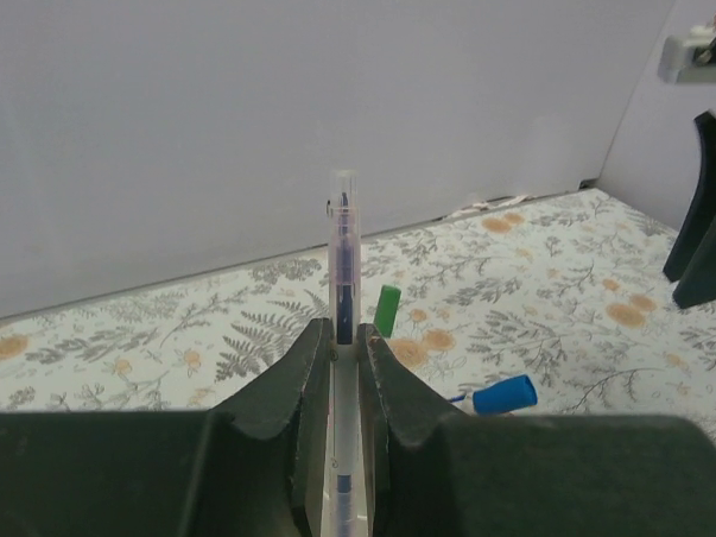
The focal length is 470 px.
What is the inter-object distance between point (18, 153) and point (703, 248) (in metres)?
0.530

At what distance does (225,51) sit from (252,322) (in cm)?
25.4

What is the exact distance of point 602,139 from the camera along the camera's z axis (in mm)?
770

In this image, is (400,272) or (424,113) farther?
(424,113)

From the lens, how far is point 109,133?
1.362 ft

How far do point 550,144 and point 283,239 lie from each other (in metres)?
0.444

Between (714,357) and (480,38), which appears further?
(480,38)

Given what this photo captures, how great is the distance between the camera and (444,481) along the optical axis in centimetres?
3.8

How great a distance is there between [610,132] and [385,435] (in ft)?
2.797

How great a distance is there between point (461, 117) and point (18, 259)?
524 millimetres

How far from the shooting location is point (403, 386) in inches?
3.60

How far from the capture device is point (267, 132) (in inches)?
19.23

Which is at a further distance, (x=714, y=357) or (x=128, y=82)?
(x=714, y=357)

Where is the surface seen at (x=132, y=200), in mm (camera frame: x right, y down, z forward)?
(-224, -68, 456)

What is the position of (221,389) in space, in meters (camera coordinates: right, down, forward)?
(-0.114, 0.100, 0.383)

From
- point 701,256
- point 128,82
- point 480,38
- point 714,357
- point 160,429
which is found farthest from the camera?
point 480,38

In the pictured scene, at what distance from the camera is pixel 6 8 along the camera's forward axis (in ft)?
1.110

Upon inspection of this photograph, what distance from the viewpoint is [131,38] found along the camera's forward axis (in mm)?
386

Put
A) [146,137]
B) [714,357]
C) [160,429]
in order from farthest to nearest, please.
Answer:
[714,357], [146,137], [160,429]

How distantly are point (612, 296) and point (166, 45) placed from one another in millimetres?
529

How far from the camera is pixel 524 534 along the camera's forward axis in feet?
0.094

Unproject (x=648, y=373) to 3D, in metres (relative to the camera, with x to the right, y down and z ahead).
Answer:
(0.277, 0.100, 0.443)

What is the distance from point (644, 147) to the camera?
741 millimetres
